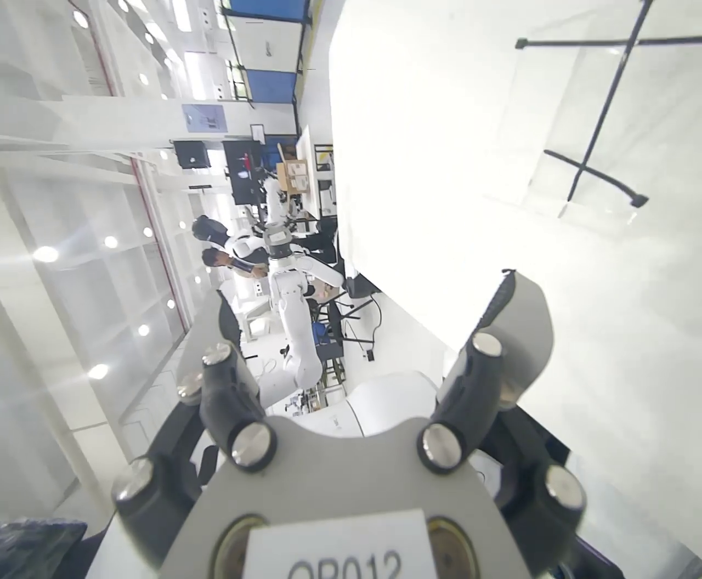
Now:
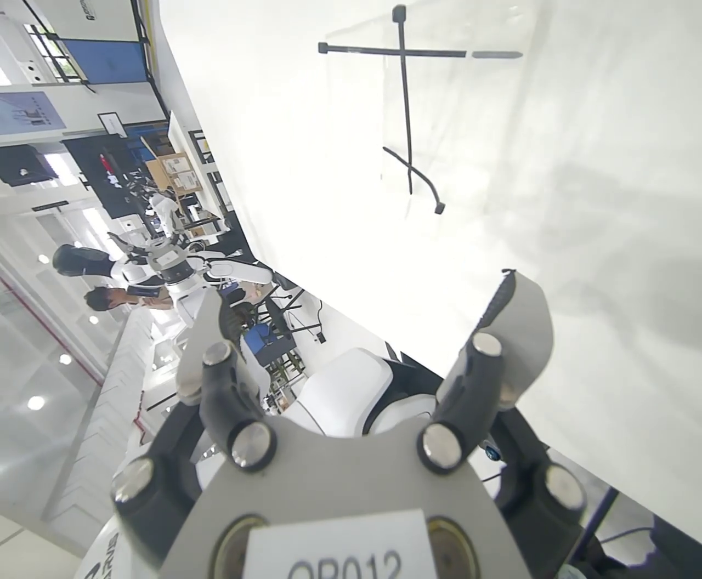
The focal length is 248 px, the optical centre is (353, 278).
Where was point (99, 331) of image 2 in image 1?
[198, 289]
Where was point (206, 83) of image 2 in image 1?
[354, 97]
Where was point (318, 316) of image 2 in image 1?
[374, 332]
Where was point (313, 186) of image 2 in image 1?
[437, 190]
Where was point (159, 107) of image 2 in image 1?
[294, 124]
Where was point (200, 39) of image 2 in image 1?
[363, 60]
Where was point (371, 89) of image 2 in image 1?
[549, 91]
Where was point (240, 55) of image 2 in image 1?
[400, 70]
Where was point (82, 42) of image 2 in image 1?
[258, 72]
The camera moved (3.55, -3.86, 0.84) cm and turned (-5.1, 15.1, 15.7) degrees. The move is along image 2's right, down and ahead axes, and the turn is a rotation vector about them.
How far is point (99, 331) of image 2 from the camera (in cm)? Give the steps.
In image 1: (198, 289)
Lens distortion: too large to triangulate
Estimated depth ≈ 485.1 cm
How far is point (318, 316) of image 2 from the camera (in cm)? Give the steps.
In image 1: (374, 332)
Lens distortion: small
Corrected for the turn = (374, 332) rotated by (5.1, -15.1, -15.7) degrees = (320, 311)
Disparity in y = 311 - 316 = -5 px, too small to triangulate
Estimated depth ≈ 308.7 cm
